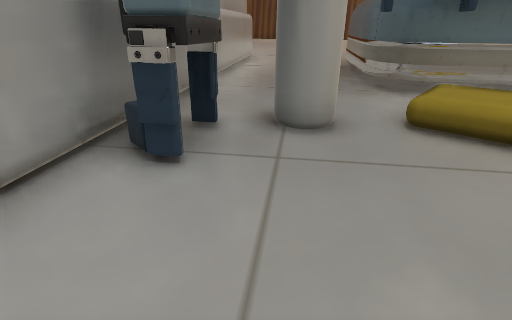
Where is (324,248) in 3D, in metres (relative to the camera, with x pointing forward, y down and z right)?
(0.156, 0.045, 0.035)

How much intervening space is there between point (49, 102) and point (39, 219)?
9.8cm

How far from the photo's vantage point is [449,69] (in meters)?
0.495

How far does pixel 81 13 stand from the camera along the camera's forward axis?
0.256 meters

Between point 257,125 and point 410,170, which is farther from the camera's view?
point 257,125

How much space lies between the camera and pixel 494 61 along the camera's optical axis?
481mm

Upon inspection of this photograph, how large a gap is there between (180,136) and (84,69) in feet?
0.350

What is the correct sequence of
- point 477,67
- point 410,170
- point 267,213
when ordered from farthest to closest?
point 477,67
point 410,170
point 267,213

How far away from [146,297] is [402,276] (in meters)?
0.113

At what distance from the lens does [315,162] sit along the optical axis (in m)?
0.254

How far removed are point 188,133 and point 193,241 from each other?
178mm

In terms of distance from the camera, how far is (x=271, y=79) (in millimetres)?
641

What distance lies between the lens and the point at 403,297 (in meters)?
0.128

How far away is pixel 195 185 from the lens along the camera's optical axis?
0.711ft

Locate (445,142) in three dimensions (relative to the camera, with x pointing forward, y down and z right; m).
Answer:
(0.300, -0.017, 0.185)

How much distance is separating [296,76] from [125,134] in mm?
185

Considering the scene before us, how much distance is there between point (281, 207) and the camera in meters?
0.191

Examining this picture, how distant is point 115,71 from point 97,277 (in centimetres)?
23.2

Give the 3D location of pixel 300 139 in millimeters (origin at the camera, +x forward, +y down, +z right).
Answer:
(305, -20, 44)

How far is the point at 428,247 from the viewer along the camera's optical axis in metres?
0.157

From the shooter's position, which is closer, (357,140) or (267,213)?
(267,213)

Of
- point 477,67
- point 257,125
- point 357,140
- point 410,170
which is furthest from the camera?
point 477,67

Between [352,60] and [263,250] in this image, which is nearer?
[263,250]
